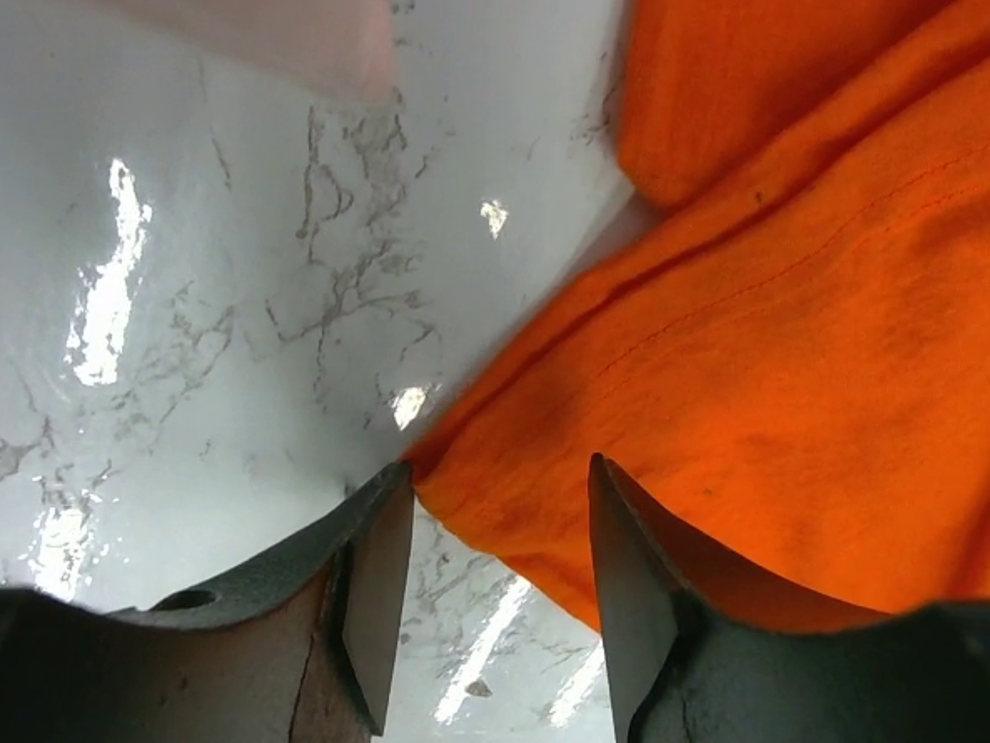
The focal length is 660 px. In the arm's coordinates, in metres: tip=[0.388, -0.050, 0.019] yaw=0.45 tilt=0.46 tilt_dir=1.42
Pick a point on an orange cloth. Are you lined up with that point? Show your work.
Orange cloth: pixel (802, 359)
Where the gripper would land: (493, 466)
Gap right in the picture ≈ 0.076 m
Gap up in the picture ≈ 0.020 m
Picture right, in the arm's axes = (cos(yaw), sin(yaw)) = (cos(0.45), sin(0.45)) = (0.900, 0.435)
Picture up, in the arm's axes = (-sin(yaw), cos(yaw)) = (-0.435, 0.900)
Move = gap right * picture right + gap up * picture up = 0.076 * (0.900, 0.435) + 0.020 * (-0.435, 0.900) = (0.060, 0.051) m
Goal = tip + move = (0.388, -0.050) + (0.060, 0.051) = (0.448, 0.001) m
Length of the move = sqrt(0.060^2 + 0.051^2) = 0.079 m
Lined up (within 0.02 m)? 0.079 >= 0.02, so no
